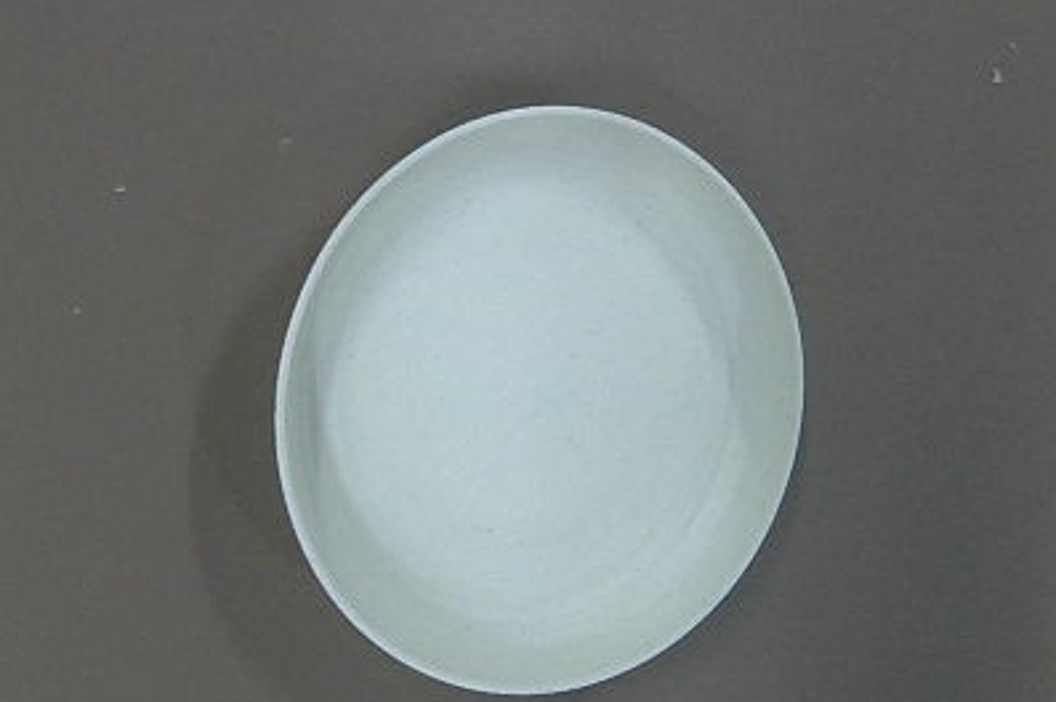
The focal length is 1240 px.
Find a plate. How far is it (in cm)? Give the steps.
Pixel: (538, 397)
Opposite edges: (538, 107), (538, 692)
Size in pixels = 692 - 107 = 585 px
True size ~ 20.2 cm
Depth = focal length * true size / size in pixels = 1240 * 20.2 / 585 = 42.8 cm
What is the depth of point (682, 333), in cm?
46.4
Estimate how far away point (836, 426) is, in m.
0.500
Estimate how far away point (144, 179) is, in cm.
38.2
